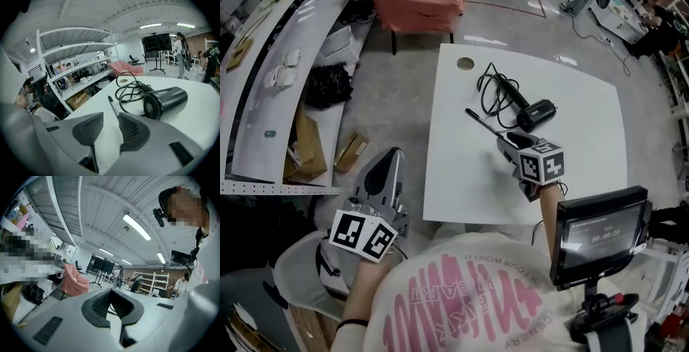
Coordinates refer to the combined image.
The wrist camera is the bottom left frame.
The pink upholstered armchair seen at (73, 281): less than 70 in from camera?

Yes

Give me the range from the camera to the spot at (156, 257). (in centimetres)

279.1

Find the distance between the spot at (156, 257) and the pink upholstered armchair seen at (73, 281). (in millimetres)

4369

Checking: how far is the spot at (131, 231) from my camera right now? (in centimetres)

189.9

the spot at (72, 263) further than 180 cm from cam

Yes

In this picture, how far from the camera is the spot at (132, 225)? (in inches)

50.2

